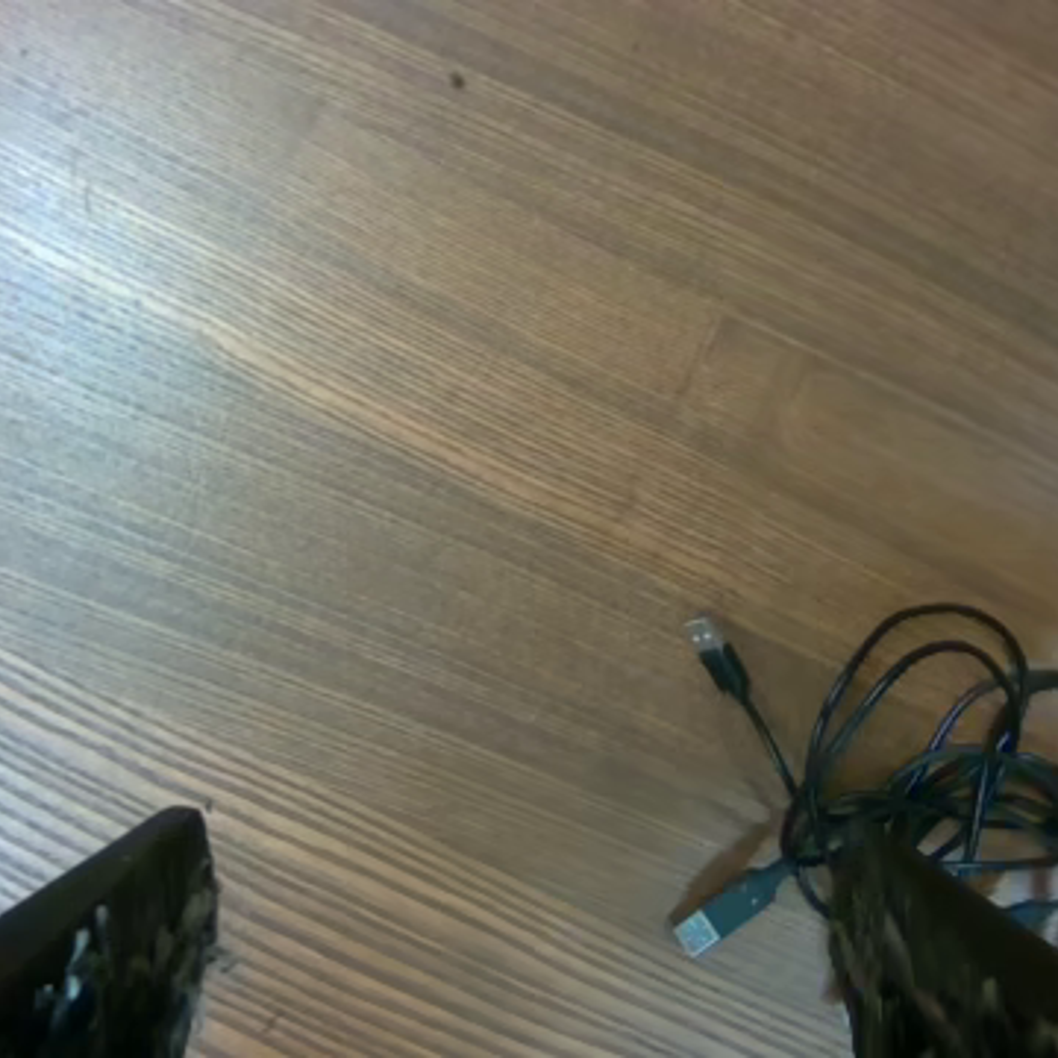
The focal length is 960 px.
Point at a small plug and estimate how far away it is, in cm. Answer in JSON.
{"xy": [721, 915], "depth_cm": 35.6}
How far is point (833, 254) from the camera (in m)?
0.36
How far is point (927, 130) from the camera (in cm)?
36.9
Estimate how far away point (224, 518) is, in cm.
33.5
